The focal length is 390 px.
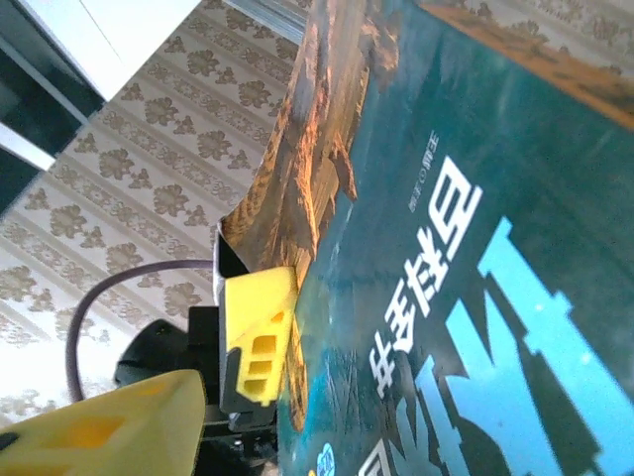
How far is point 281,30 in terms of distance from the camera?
2.773 feet

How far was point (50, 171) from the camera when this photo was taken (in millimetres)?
763

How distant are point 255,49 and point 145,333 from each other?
744mm

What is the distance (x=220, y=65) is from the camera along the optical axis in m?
0.830

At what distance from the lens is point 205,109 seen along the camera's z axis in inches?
31.64

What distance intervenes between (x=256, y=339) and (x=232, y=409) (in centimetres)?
4.3

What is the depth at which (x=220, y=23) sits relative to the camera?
856 mm

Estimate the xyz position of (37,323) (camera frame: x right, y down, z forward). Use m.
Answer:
(-0.514, 0.156, 0.694)

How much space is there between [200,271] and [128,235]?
0.515 ft

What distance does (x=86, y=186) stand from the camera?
0.757 m

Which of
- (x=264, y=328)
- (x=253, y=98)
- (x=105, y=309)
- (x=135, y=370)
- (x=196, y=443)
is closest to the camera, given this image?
(x=196, y=443)

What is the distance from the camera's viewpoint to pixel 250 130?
31.26 inches

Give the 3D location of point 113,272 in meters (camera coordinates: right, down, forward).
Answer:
(-0.386, 0.064, 0.718)

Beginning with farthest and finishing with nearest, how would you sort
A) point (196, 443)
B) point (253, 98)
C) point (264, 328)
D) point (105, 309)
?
point (253, 98)
point (105, 309)
point (264, 328)
point (196, 443)

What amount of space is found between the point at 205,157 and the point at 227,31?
30.6cm

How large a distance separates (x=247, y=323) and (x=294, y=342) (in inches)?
0.82

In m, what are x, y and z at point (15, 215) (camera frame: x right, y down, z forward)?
(-0.589, -0.043, 0.739)

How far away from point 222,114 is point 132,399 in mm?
799

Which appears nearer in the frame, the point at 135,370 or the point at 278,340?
the point at 278,340

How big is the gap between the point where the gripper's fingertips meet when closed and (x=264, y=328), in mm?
65

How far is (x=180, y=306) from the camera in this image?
71.0 cm

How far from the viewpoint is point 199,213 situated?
748 mm

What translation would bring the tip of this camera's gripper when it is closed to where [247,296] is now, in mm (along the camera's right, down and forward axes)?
(-31, -12, 64)

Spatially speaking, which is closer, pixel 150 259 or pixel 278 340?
pixel 278 340

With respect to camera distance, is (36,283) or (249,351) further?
(36,283)

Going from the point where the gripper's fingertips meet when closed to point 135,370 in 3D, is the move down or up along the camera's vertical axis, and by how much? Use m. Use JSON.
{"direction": "down", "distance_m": 0.055}

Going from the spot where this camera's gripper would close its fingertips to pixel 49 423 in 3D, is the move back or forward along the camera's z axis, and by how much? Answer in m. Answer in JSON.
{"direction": "back", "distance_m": 0.027}
